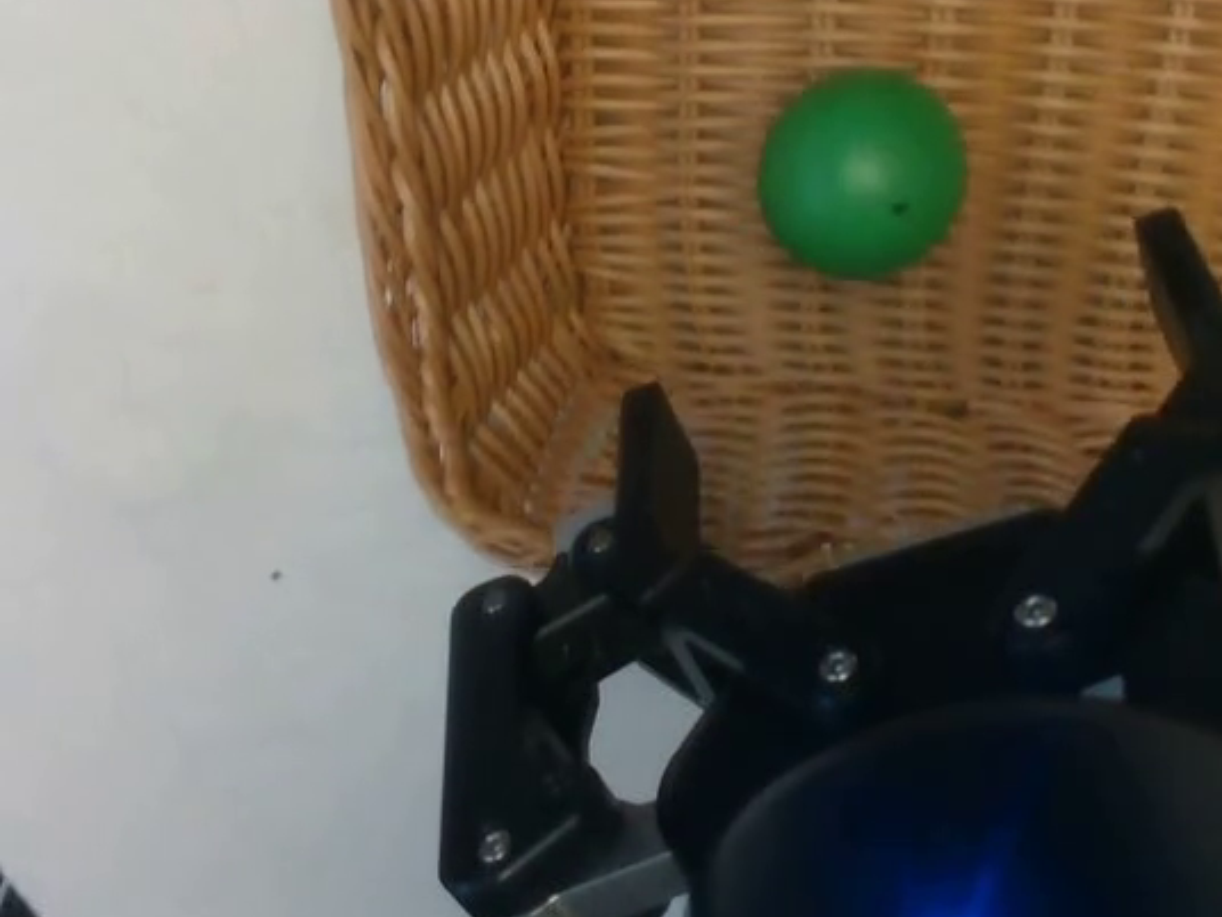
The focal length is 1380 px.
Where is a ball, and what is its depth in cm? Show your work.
Pixel: (862, 169)
Edge pixels: (862, 69), (862, 279)
Size in pixels = 279 - 69 = 210 px
Actual size ≈ 4.2 cm
Distance from the camera = focal length * actual size / size in pixels = 1380 * 4.2 / 210 = 27.6 cm
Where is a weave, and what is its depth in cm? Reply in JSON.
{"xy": [454, 293], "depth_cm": 30.5}
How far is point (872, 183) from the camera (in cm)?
27.6
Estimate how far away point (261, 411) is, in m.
0.385
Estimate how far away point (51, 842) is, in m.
0.483
